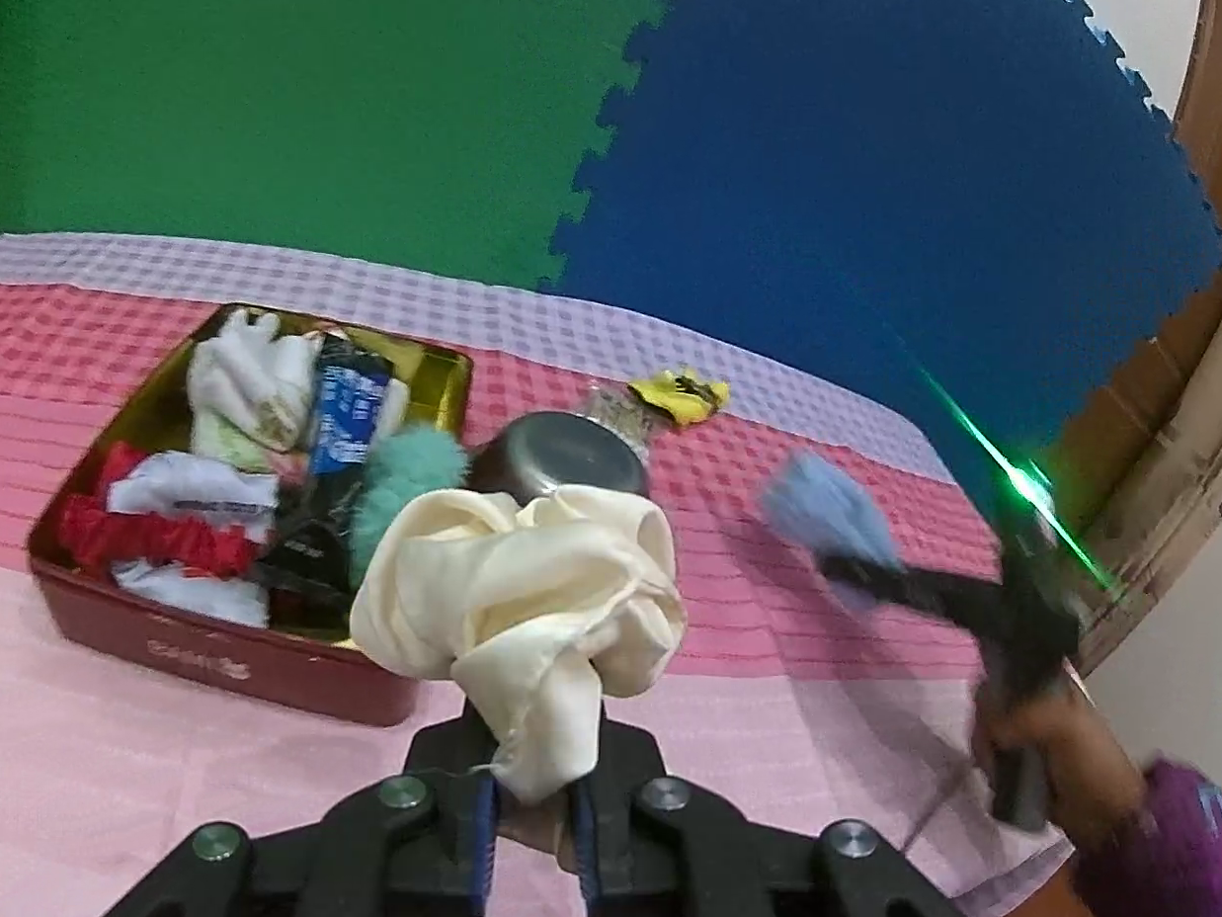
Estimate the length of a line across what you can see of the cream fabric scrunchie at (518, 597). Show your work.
Physical size ≈ 5.2 cm
Edge pixels: (424, 495), (631, 697)
Apparent size = sqrt((631 - 424)^2 + (697 - 495)^2) = 289 px
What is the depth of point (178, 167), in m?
0.468
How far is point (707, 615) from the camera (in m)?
0.357
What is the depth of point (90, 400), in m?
0.326
